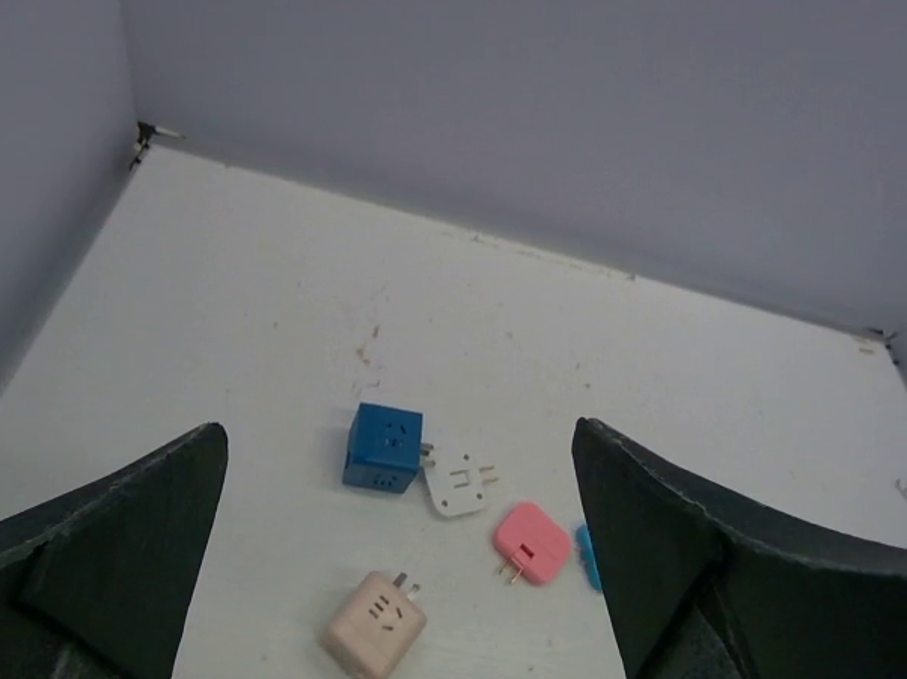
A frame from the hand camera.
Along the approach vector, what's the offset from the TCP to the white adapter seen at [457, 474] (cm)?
18.9 centimetres.
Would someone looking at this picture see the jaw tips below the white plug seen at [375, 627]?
No.
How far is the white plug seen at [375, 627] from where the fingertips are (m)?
0.338 metres.
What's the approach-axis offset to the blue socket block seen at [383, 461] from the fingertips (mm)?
169 millimetres.
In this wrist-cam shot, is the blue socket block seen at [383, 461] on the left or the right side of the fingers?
Left.
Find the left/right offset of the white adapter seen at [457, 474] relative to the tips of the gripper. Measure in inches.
1.2 inches right.
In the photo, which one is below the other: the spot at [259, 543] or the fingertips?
The spot at [259, 543].
